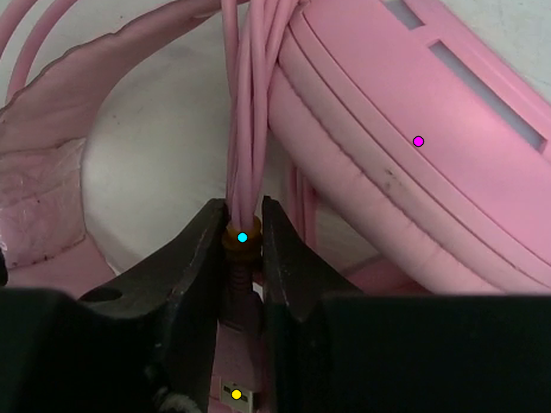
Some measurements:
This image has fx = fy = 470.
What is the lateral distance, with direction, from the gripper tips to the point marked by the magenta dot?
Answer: 4.0 cm to the right
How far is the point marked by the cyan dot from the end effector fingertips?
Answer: 2.5 cm
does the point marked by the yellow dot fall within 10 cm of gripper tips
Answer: yes
